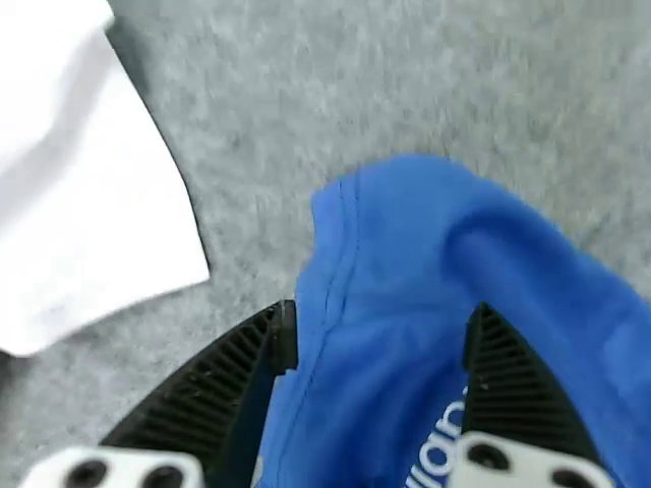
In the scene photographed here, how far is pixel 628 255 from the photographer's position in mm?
207

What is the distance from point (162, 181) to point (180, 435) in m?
0.118

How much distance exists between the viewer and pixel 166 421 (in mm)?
86

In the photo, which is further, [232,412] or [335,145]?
[335,145]

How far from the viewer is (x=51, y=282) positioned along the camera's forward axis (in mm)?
173

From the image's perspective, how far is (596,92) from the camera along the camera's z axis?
193 mm

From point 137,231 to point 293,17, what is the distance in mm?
102

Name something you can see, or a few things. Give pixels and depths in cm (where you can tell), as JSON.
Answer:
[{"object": "crumpled white cloth shirt", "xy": [82, 194], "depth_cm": 16.9}, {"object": "blue printed shirt", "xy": [488, 285]}]

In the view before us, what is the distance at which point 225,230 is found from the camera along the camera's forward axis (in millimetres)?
194

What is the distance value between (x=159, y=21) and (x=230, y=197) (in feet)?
0.236

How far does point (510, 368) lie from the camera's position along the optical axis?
0.325 ft

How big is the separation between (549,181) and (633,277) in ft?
0.197

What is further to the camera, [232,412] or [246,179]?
[246,179]

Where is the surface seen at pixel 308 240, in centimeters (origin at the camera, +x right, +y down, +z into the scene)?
(-0.2, 0.1, 19.7)

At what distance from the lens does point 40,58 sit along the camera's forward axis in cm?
16.1

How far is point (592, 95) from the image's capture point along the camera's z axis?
19.3 centimetres

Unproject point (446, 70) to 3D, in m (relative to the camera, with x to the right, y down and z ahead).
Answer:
(0.054, -0.069, 0.191)
